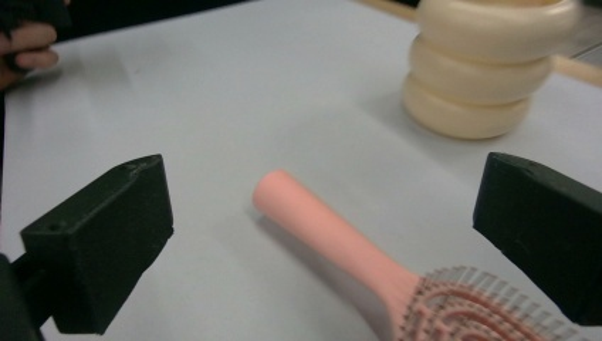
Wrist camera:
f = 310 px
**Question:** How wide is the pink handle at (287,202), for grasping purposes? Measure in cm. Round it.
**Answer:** 2 cm

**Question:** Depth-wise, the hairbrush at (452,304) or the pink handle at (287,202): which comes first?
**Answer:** the hairbrush

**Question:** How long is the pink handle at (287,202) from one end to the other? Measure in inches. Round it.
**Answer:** 4 in

